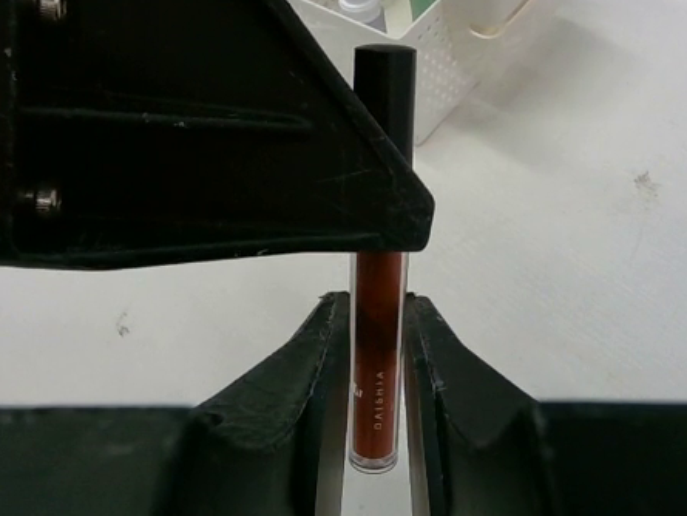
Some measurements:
depth at the red gloss tube at (377, 365): 5.7 inches
depth at pixel (116, 51): 3.6 inches
depth at pixel (341, 129): 4.4 inches
depth at pixel (366, 451): 6.0 inches
depth at pixel (616, 257): 14.2 inches
depth at pixel (439, 98): 16.4 inches
